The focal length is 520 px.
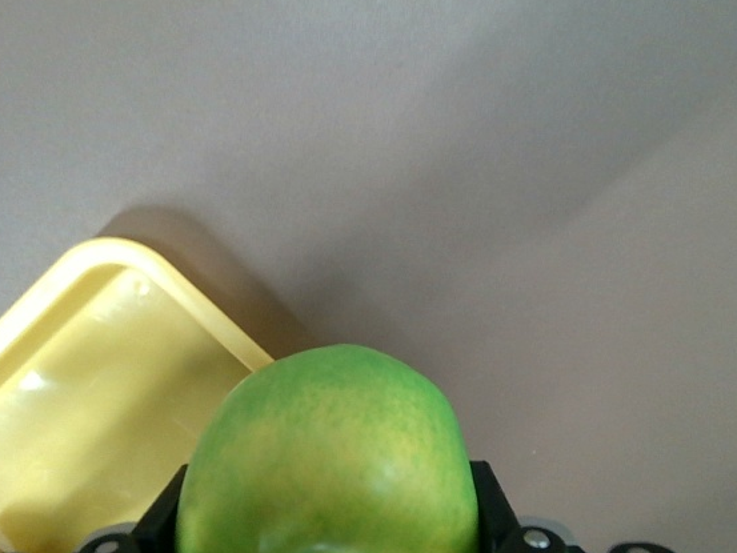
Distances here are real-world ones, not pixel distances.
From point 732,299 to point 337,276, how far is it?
247mm

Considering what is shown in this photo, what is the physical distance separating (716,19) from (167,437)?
1.291 ft

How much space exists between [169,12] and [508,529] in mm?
261

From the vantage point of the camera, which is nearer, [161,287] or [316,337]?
[161,287]

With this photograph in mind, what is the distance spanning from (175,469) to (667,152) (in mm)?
361

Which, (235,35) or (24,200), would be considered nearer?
(235,35)

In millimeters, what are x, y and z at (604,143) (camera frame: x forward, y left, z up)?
(281, -128, 72)

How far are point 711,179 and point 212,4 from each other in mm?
282

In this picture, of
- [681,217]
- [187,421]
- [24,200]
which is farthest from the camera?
[187,421]

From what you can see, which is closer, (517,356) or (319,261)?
(319,261)

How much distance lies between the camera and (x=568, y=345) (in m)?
0.326

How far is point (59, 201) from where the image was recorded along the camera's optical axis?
27.8 centimetres

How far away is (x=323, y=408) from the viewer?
118 mm

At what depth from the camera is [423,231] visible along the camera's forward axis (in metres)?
0.295

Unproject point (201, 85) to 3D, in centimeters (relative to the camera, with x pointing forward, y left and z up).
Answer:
(26.1, 8.4, 9.6)

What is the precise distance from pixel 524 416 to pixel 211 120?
0.876 ft

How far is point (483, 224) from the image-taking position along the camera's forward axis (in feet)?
0.966

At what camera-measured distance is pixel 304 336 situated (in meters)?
0.315

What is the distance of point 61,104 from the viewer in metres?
0.261

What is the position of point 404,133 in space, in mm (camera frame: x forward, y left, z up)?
(275, -19, 75)

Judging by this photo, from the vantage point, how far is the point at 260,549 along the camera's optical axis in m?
0.108

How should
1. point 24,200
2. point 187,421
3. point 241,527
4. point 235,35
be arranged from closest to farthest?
point 241,527, point 235,35, point 24,200, point 187,421

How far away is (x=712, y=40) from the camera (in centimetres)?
26.5
